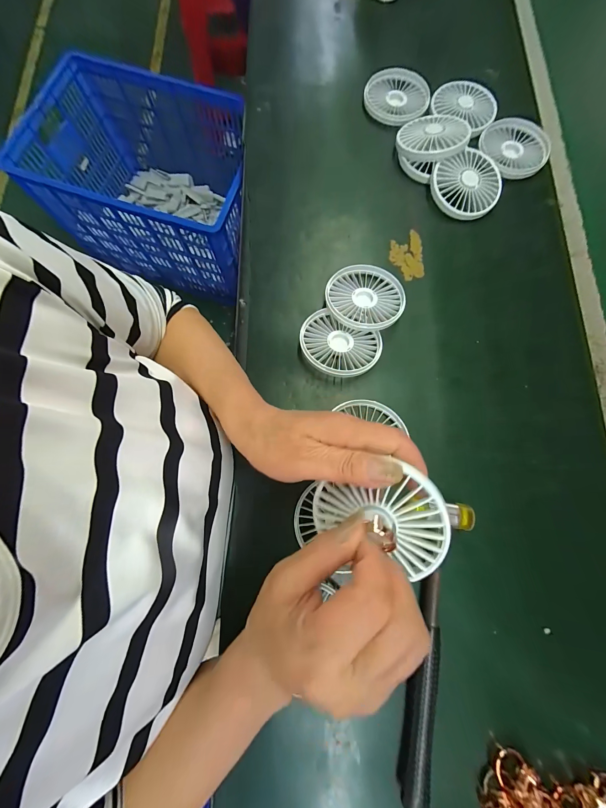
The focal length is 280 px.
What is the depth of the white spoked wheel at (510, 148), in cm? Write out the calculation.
Endpoints: (478, 147), (550, 147)
Physical size ≈ 9.7 cm
Size in the image = 550 − 478 = 72 px
Distance = focal length × physical size ÷ size in the image = 280 × 9.7 ÷ 72 = 37.7 cm
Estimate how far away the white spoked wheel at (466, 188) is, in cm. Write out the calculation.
Endpoints: (467, 146), (467, 221)
Physical size ≈ 9.5 cm
Size in the image = 221 − 146 = 75 px
Distance = focal length × physical size ÷ size in the image = 280 × 9.5 ÷ 75 = 35.5 cm
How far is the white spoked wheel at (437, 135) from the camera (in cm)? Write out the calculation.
Endpoints: (395, 138), (470, 138)
Physical size ≈ 9.8 cm
Size in the image = 470 − 395 = 75 px
Distance = focal length × physical size ÷ size in the image = 280 × 9.8 ÷ 75 = 36.6 cm
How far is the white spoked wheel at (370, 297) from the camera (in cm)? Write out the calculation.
Endpoints: (325, 299), (406, 299)
Physical size ≈ 9.3 cm
Size in the image = 406 − 325 = 81 px
Distance = focal length × physical size ÷ size in the image = 280 × 9.3 ÷ 81 = 32.1 cm
